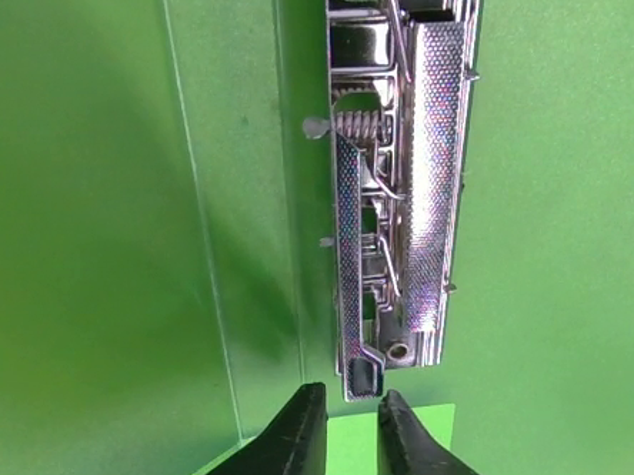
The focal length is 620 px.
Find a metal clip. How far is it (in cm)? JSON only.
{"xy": [401, 26], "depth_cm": 10.6}
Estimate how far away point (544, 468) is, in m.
0.226
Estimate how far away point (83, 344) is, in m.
0.132
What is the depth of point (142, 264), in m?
0.125
